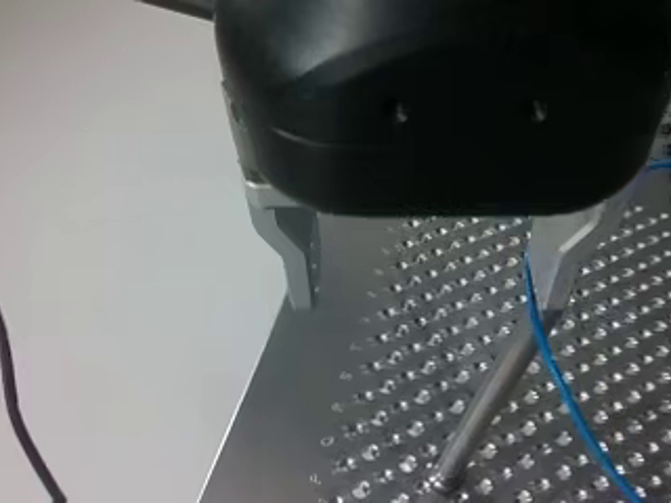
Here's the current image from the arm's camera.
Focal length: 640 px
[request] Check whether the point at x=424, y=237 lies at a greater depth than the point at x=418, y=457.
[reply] Yes
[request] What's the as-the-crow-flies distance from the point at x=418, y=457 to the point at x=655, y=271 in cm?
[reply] 22.9 cm
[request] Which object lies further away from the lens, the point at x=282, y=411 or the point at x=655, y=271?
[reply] The point at x=655, y=271
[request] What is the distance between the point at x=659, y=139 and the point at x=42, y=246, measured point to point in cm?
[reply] 48.2 cm
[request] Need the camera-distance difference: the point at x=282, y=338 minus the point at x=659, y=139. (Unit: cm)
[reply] -16.8 cm
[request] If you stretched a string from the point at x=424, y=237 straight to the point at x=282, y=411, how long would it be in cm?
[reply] 16.0 cm
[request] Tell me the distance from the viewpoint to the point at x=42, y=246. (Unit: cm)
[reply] 39.4 cm
